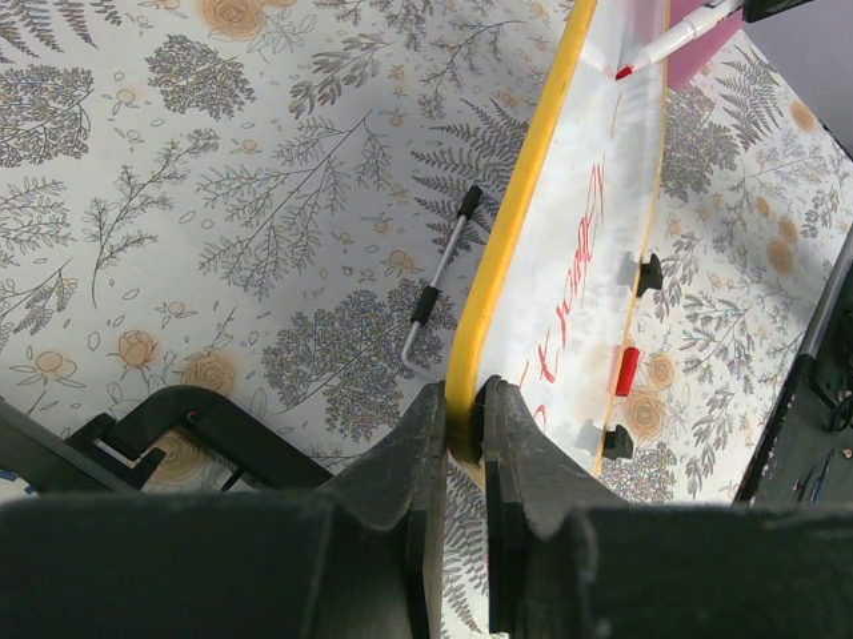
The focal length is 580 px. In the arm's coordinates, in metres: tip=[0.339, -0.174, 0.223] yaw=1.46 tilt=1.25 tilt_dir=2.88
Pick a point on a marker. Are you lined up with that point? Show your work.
Marker: at (696, 25)
Where the gripper would land if lowered straight down: (322, 470)
Error right in the picture ≈ 0.096 m
Error up in the picture ≈ 0.164 m
Picture right, in the arm's axes = (cos(yaw), sin(yaw)) = (cos(1.46), sin(1.46)) = (0.111, 0.994)
Picture up, in the arm's axes = (-sin(yaw), cos(yaw)) = (-0.994, 0.111)
Move = error right · picture right + error up · picture up = 0.096 · (0.111, 0.994) + 0.164 · (-0.994, 0.111) = (-0.152, 0.114) m
Target = tip + move = (0.339, -0.174) + (-0.152, 0.114) = (0.187, -0.060) m
Distance to move = √((-0.152)² + 0.114²) = 0.190 m
Lined up (within 0.02 m)? 0.190 ≥ 0.02, so no
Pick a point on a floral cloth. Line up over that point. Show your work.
Floral cloth: at (201, 160)
Where the gripper would land if lowered straight down: (322, 470)
Error right in the picture ≈ -0.092 m
Error up in the picture ≈ 0.181 m
Picture right, in the arm's axes = (cos(yaw), sin(yaw)) = (cos(1.46), sin(1.46)) = (0.111, 0.994)
Picture up, in the arm's axes = (-sin(yaw), cos(yaw)) = (-0.994, 0.111)
Move = error right · picture right + error up · picture up = -0.092 · (0.111, 0.994) + 0.181 · (-0.994, 0.111) = (-0.190, -0.071) m
Target = tip + move = (0.339, -0.174) + (-0.190, -0.071) = (0.149, -0.245) m
Distance to move = √((-0.190)² + (-0.071)²) = 0.203 m
Lined up before moving (within 0.02 m)? 0.203 ≥ 0.02, so no
